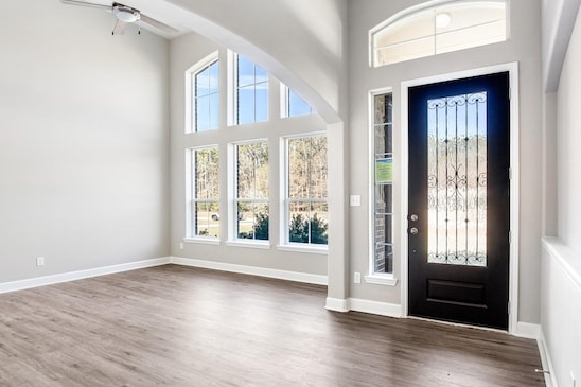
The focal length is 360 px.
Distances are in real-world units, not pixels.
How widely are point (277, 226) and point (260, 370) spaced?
328 centimetres

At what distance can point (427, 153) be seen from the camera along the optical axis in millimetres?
3761

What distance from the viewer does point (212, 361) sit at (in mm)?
2974

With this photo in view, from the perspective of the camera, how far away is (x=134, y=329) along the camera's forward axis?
3772 mm

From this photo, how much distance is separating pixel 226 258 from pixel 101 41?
174 inches

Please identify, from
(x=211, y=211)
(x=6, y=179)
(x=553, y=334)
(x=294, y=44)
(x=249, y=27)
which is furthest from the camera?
(x=211, y=211)

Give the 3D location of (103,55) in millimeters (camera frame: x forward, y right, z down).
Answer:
(6536, -3318, -2458)

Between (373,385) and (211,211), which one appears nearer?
(373,385)

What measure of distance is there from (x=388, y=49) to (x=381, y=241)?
89.3 inches

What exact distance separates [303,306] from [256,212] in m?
2.45

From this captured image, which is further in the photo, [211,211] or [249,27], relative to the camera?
[211,211]

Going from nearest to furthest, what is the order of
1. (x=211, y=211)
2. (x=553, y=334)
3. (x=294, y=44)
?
(x=553, y=334)
(x=294, y=44)
(x=211, y=211)

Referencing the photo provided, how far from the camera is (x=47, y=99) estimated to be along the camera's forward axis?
5868 millimetres

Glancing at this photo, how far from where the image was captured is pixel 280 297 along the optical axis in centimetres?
476

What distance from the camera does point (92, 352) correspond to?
3237mm

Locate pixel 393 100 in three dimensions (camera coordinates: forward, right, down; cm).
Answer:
(396, 116, -105)

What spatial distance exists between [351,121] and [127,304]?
11.7 ft

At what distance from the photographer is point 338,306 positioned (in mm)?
4190

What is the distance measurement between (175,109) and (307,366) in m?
6.20

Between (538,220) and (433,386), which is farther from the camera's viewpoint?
(538,220)

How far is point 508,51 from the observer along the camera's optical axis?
3303 mm

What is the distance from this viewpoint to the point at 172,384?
2639mm

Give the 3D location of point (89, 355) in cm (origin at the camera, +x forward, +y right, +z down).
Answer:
(317, -169, 137)
